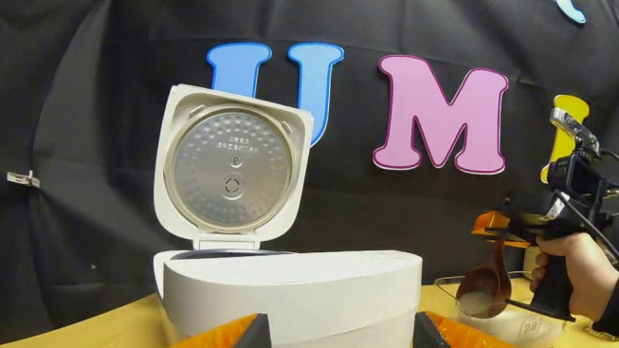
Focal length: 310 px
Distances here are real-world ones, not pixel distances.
distance from the spot at <531, 166> to the spot at <334, 30> is roughly 63.2 cm
From where the picture was taken, the spot at <384, 67> is about 64.5 cm away.
Depth comparison of the spot at <334, 30> and the spot at <267, 214>: the farther is the spot at <334, 30>.
The distance from the camera to the spot at <216, 279> is 16.0 cm.
Relative to the camera, the spot at <239, 8> sits at a depth of 65.6 cm.
Taking depth into account, the spot at <541, 90> and the spot at <384, 67> are 43.7 cm apart.
Looking through the camera, the spot at <541, 90> is about 59.9 cm away.
The spot at <531, 166> lies at roughly 63.0 cm from the camera.
